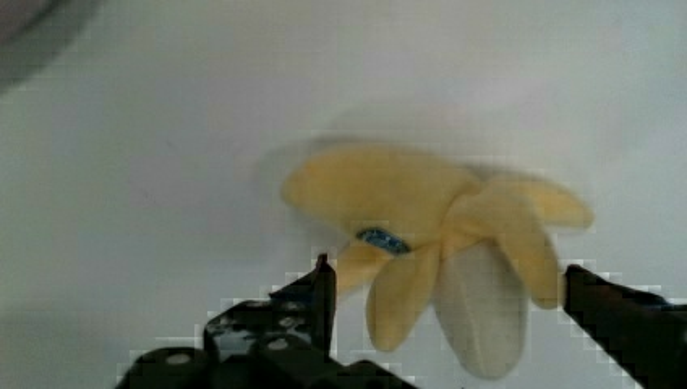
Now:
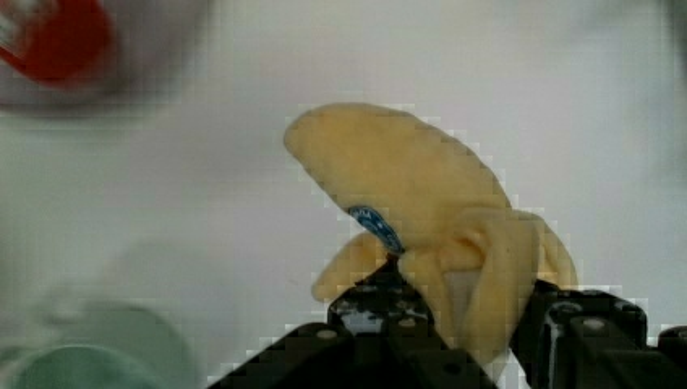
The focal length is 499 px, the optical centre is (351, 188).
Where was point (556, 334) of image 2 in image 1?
on the gripper
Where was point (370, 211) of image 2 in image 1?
moved
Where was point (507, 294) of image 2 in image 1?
moved
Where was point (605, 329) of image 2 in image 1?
on the gripper
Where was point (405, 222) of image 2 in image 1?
moved
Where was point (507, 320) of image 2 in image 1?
moved
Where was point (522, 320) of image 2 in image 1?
on the gripper
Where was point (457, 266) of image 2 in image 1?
moved
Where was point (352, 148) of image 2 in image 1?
moved
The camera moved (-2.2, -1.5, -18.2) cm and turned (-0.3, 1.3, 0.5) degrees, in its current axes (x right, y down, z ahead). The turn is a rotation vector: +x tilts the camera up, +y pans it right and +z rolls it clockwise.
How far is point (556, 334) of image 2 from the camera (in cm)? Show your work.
Match in image 1: it moves with the camera, so can't triangulate
Depth ~ 12.2 cm
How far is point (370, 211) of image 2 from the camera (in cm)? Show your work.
Match in image 1: it moved, so can't triangulate
Depth ~ 16.8 cm
